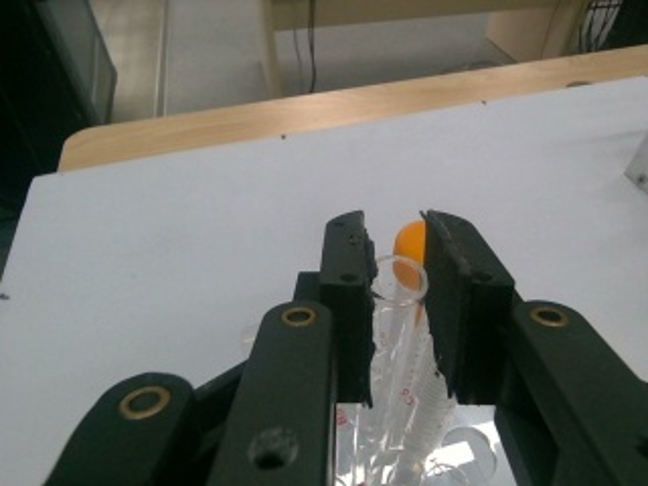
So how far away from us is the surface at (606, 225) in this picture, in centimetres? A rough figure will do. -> 30 cm
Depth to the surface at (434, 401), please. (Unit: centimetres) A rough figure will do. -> 13 cm
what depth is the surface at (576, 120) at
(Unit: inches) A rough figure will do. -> 16 in
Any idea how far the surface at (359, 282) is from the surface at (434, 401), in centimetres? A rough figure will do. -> 7 cm
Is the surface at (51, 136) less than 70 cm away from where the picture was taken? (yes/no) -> No
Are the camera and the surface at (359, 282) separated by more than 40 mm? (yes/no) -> Yes
